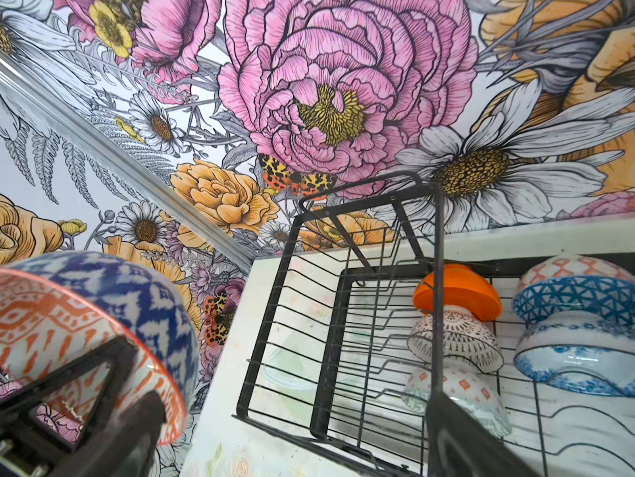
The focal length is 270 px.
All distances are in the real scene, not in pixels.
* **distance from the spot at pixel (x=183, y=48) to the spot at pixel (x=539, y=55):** 17.0 in.
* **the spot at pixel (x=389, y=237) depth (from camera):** 24.6 in.
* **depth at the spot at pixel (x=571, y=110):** 13.7 in.
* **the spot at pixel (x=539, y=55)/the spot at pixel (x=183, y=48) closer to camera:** The spot at pixel (x=539, y=55).
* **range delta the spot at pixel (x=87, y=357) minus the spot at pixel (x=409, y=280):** -15.0 in.
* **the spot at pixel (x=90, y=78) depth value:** 17.4 in.
